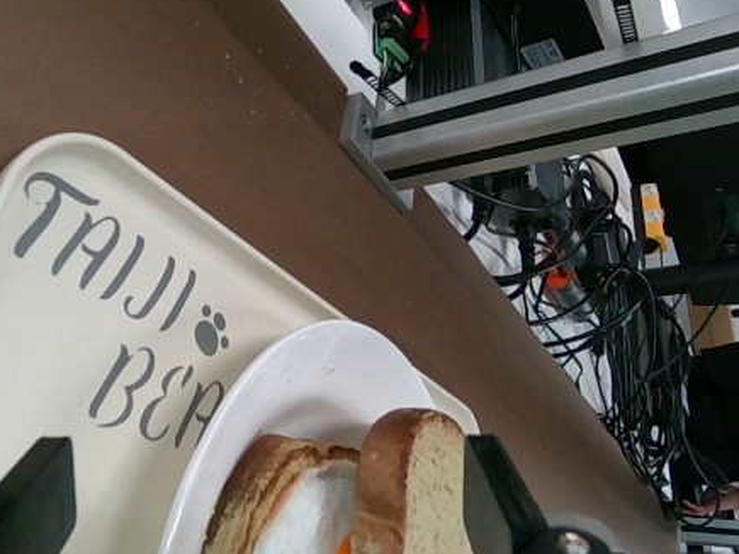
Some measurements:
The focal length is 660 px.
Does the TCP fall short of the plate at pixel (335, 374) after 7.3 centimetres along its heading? Yes
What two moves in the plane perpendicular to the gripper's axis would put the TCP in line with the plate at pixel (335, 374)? 2.0 centimetres right, 3.0 centimetres down
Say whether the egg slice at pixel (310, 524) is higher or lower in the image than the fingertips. Lower
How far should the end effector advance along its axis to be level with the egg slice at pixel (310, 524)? Roughly 7.8 centimetres
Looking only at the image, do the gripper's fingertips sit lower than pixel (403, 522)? No
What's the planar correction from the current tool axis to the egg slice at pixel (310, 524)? 0.9 centimetres right, 6.8 centimetres down
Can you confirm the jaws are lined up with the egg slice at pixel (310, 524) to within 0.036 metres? No
